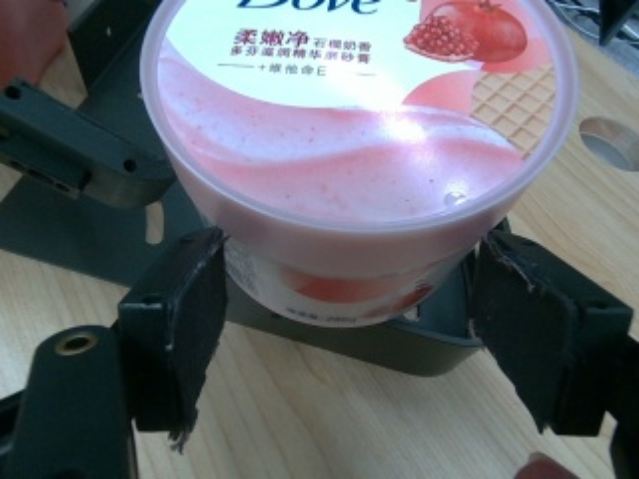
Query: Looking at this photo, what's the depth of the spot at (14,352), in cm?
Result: 16.1 centimeters
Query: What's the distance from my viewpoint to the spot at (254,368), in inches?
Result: 6.9 inches
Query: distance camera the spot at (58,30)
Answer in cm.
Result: 23.5 centimeters
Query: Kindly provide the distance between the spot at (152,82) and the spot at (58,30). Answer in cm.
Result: 19.5 centimeters
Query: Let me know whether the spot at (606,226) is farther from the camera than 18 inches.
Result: no
